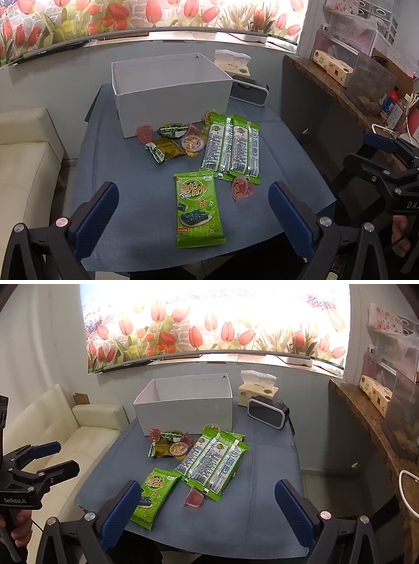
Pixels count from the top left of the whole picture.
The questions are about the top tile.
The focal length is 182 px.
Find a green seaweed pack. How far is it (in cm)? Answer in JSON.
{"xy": [199, 209], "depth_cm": 28.9}
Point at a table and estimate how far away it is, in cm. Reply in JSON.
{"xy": [272, 162], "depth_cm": 40.2}
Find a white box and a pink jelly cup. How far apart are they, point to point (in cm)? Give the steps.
White box: at (171, 94), depth ≈ 39.5 cm
Pink jelly cup: at (241, 188), depth ≈ 31.8 cm
Difference across the image ≈ 23.3 cm
Depth difference = 39.5 − 31.8 = 7.7 cm
Straight-line distance = √(difference across the image² + depth difference²) = √(23.3² + 7.7²) = 24.5 cm
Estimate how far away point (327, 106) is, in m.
1.15
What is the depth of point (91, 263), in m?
0.20
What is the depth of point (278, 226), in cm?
28.3
